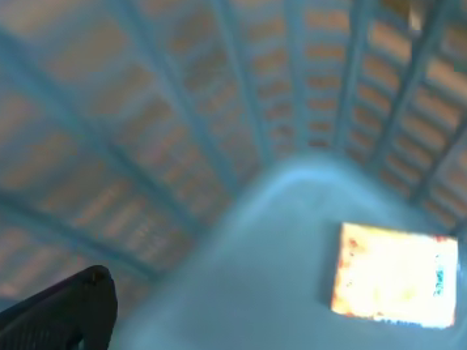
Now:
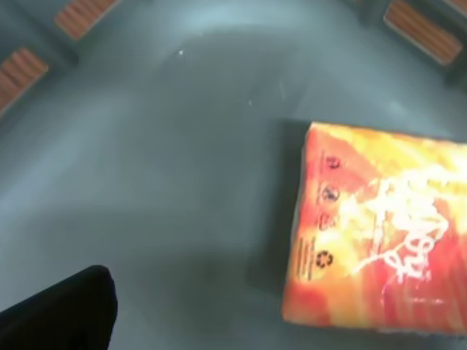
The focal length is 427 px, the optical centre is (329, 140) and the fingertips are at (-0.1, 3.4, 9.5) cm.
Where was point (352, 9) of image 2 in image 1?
[361, 170]
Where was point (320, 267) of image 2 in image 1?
[347, 286]
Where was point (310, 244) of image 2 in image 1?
[343, 277]
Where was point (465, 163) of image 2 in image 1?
[410, 242]
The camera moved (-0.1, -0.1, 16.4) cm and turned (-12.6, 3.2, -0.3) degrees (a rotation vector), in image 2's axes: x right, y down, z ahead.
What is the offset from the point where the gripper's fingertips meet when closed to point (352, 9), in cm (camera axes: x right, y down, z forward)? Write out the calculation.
Same point in image 1: (361, 170)
Lens distortion: small
With the camera's turn undone = (361, 170) rotated by (12.6, -3.2, 0.3) degrees = (337, 76)
Disparity in y = 76 − 9 = 67 px
Pixels from centre = 76 − 140 = -64 px
Depth = (focal length × move down − pixels from centre × move ahead) / disparity = (427 × (-0.1) − (-64) × 16.4) / 67 = (-42.7 − (-1049.6)) / 67 = 1006.9 / 67 = 15.0 cm
Right of the camera = (x − centre x) × depth / focal length = (352 − 329) × 15.0 / 427 = 0.8 cm
Down from the camera = (y − centre y) × depth / focal length = (9 − 140) × 15.0 / 427 = -4.6 cm
Offset = (right, down, depth) − fingertips = (0.8, -4.6, 15.0) − (-0.1, 3.4, 9.5) = (0.9, -8.0, 5.5) cm
Would closing now pinch that exact spot? no
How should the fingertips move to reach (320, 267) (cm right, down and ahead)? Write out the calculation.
Same point in image 1: (347, 286)
Lens distortion: small
With the camera's turn undone = (347, 286) rotated by (12.6, -3.2, 0.3) degrees = (322, 187)
Disparity in y = 187 − 267 = -80 px
Pixels from centre = 187 − 140 = 47 px
Depth = (focal length × move down − pixels from centre × move ahead) / disparity = (427 × (-0.1) − 47 × 16.4) / (-80) = (-42.7 − 770.8) / (-80) = -813.5 / (-80) = 10.2 cm
Right of the camera = (x − centre x) × depth / focal length = (320 − 329) × 10.2 / 427 = -0.2 cm
Down from the camera = (y − centre y) × depth / focal length = (267 − 140) × 10.2 / 427 = 3.0 cm
Offset = (right, down, depth) − fingertips = (-0.2, 3.0, 10.2) − (-0.1, 3.4, 9.5) = (-0.1, -0.4, 0.7) cm
Would closing now pinch that exact spot? maybe
